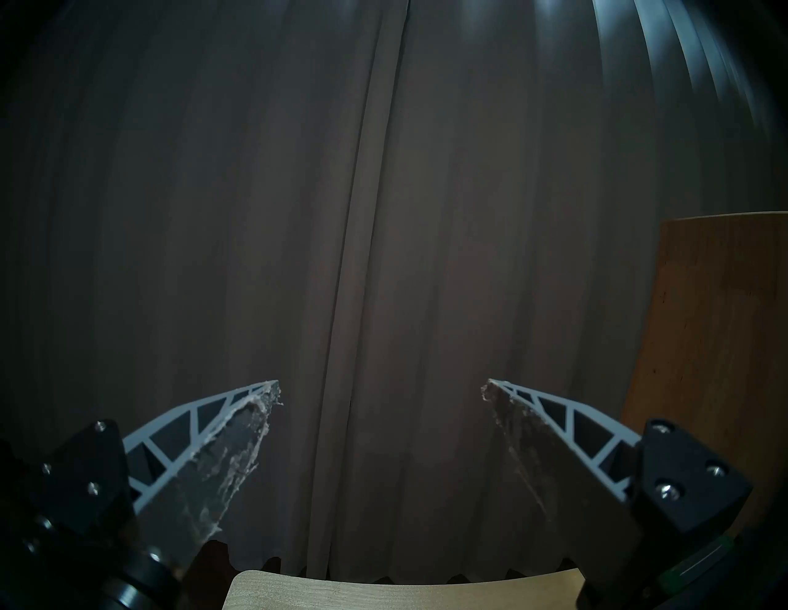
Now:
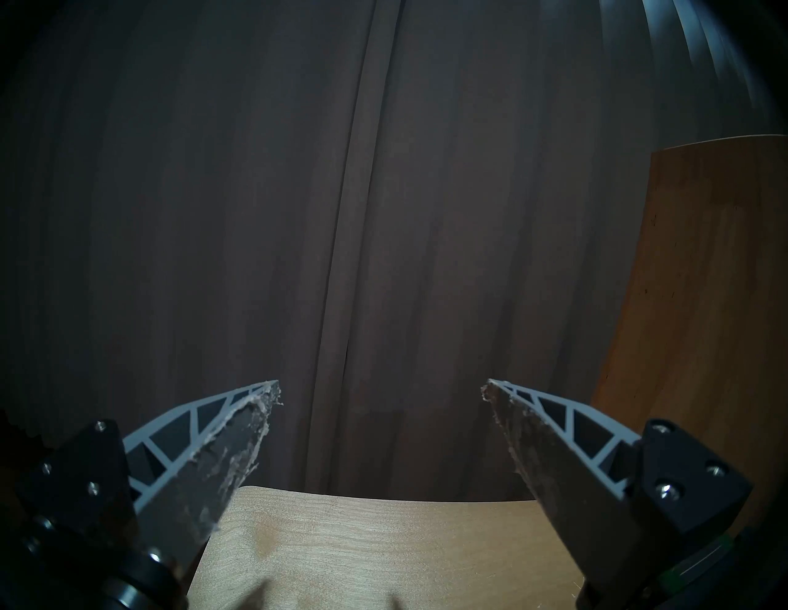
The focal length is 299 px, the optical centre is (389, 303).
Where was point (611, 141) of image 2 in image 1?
[613, 181]
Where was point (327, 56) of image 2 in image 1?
[329, 107]
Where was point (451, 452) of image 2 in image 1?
[459, 502]
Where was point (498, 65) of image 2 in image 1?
[498, 110]
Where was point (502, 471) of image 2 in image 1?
[511, 519]
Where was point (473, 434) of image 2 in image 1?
[481, 483]
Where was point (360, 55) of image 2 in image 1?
[361, 107]
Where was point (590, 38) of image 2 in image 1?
[590, 76]
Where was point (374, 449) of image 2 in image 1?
[379, 500]
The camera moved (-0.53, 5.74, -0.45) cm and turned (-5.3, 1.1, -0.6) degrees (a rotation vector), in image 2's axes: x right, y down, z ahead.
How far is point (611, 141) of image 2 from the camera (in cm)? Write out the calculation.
Match in image 1: (613, 181)
Lens distortion: too large to triangulate
Estimated depth ≈ 78.6 cm
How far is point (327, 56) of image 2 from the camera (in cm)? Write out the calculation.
Match in image 1: (329, 107)
Lens distortion: too large to triangulate
Estimated depth ≈ 66.7 cm
